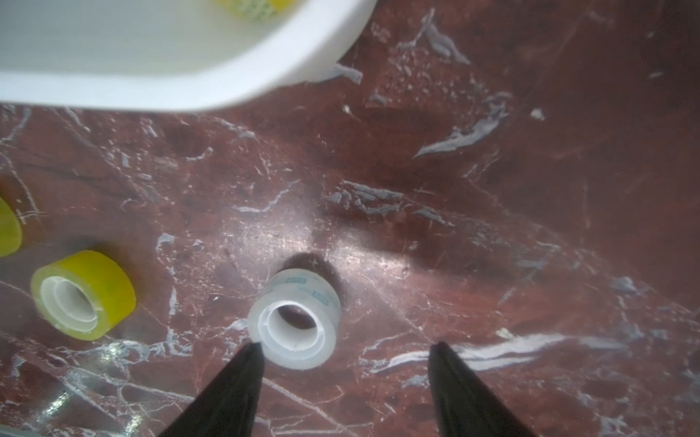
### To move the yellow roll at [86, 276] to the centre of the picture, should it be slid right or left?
right

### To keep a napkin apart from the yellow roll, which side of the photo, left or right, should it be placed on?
right

